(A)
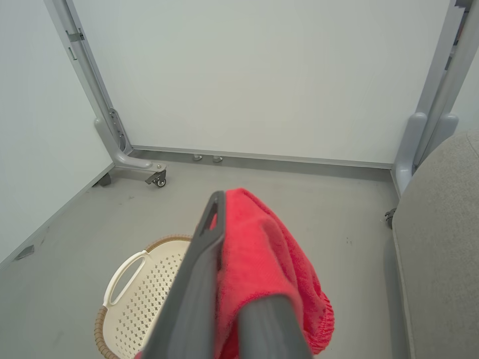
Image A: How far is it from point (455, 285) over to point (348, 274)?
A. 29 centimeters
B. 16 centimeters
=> A.
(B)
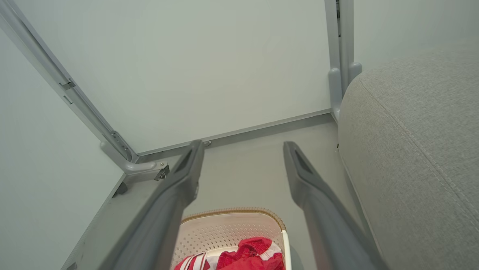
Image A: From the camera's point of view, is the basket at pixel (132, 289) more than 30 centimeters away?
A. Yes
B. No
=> A.
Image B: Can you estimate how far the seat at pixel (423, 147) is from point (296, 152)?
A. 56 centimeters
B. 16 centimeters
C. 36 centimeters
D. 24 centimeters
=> D.
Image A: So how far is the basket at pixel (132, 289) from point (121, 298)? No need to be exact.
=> 3 centimeters
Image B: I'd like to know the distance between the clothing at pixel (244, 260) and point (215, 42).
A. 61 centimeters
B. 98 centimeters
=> A.
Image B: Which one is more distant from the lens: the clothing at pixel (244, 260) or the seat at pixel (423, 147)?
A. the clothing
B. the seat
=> A.
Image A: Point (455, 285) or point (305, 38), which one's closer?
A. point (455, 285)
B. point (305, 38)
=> A.
